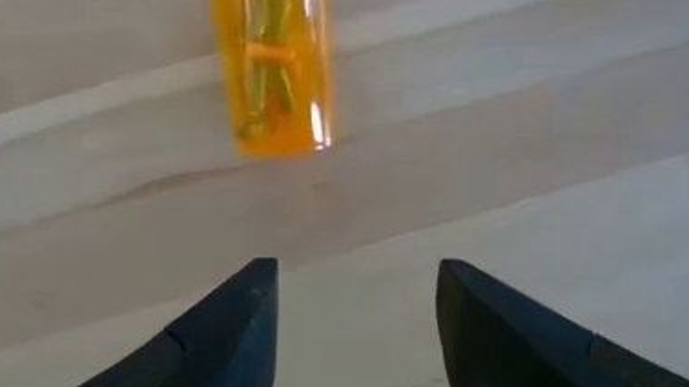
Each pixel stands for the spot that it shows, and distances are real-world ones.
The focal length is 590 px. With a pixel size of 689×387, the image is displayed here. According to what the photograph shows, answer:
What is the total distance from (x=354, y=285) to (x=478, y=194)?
0.07 metres

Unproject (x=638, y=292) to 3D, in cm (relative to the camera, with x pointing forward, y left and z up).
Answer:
(32.2, -15.4, -5.2)

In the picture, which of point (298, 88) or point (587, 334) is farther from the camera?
point (298, 88)

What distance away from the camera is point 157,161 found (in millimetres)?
251

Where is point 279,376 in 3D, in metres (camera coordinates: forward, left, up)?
(0.288, 0.032, -0.089)

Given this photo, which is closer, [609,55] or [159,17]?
[159,17]

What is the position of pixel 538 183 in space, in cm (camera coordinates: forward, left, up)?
(29.8, -9.5, 0.5)

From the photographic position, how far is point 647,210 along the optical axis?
31.0cm

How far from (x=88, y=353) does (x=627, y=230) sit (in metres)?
0.27

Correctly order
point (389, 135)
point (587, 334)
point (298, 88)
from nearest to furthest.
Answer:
point (587, 334)
point (298, 88)
point (389, 135)

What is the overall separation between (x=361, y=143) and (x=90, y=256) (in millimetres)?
132

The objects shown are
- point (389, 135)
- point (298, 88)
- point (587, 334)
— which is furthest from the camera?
point (389, 135)

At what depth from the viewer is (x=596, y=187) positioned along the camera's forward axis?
30.3 centimetres

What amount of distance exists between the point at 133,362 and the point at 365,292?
0.23m

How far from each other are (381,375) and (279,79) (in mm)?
161

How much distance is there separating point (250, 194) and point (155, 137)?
0.05 metres

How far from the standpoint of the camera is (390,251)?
0.947 feet

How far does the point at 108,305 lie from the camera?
259 mm

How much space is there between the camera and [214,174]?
0.850 feet

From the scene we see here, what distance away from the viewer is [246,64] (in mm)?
226

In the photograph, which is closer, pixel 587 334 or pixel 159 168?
pixel 587 334

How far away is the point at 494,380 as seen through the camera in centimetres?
8.0

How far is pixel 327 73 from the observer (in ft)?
0.79
